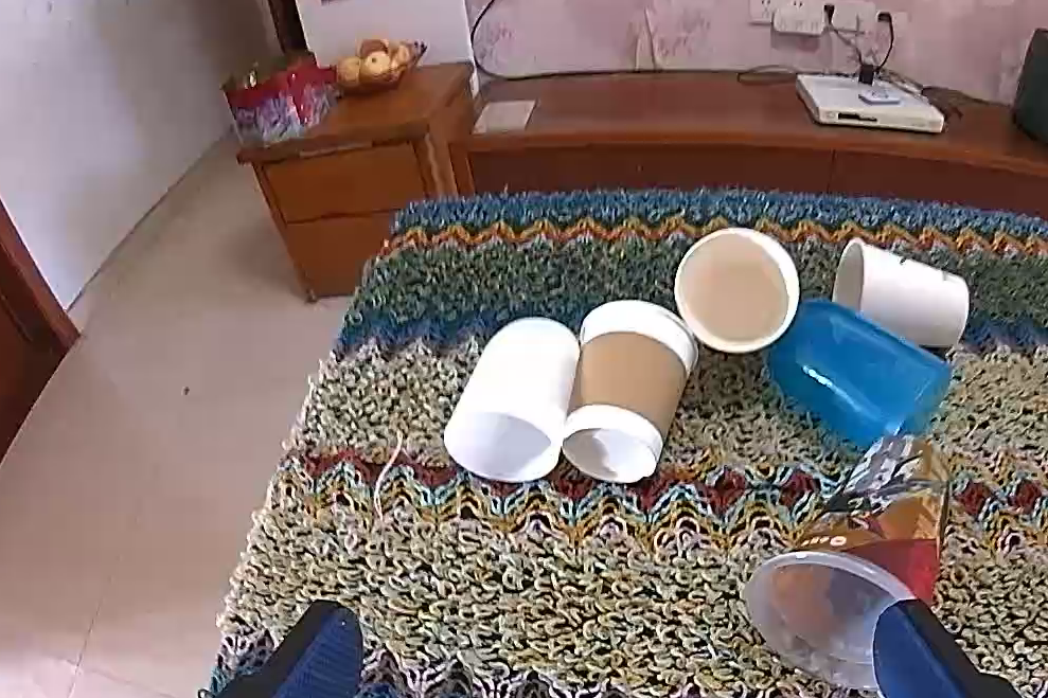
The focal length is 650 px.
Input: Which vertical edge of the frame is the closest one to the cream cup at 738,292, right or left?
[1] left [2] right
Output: 2
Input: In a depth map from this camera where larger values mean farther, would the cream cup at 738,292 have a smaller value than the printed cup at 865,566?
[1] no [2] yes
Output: 1
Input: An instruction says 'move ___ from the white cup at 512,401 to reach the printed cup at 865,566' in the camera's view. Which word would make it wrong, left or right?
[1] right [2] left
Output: 2
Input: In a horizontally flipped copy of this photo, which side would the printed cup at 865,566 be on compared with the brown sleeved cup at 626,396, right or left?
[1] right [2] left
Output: 2
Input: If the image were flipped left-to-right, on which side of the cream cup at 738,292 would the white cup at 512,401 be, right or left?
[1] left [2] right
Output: 2
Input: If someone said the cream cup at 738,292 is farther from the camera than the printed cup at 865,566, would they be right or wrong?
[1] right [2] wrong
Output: 1
